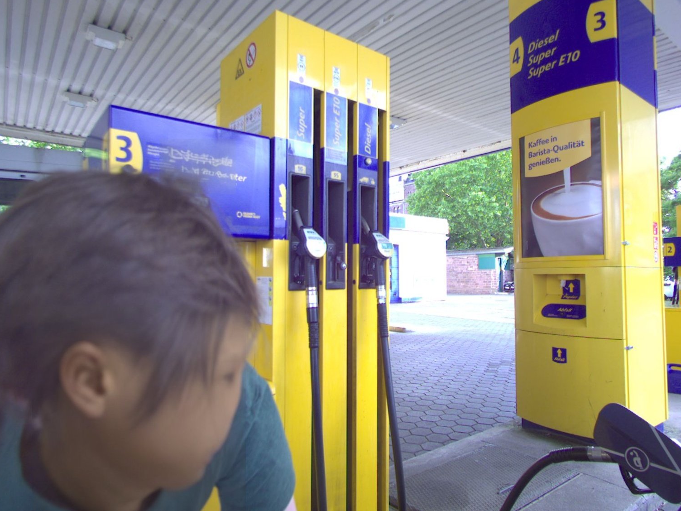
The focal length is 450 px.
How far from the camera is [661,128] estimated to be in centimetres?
366

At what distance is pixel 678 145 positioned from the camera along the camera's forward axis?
74.7ft

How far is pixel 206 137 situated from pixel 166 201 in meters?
0.23

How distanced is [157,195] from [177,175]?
0.08m

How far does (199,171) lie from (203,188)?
0.05 meters

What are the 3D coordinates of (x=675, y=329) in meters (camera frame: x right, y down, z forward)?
(3.92, 0.84, 5.15)

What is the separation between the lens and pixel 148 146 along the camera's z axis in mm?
1220

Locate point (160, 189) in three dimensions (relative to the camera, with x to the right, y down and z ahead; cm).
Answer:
(-48, -17, 122)

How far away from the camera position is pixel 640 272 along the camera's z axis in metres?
3.33

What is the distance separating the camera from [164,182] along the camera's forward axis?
123 centimetres

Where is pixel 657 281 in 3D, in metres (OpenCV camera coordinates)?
(2.54, 0.20, 3.53)

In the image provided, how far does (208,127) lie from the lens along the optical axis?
4.28ft

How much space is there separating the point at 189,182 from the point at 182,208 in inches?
3.0

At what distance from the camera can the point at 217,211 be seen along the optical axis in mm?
1294

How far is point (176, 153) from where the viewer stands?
1.25 metres

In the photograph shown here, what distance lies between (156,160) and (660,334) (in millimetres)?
6071

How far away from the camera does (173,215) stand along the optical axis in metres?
1.23
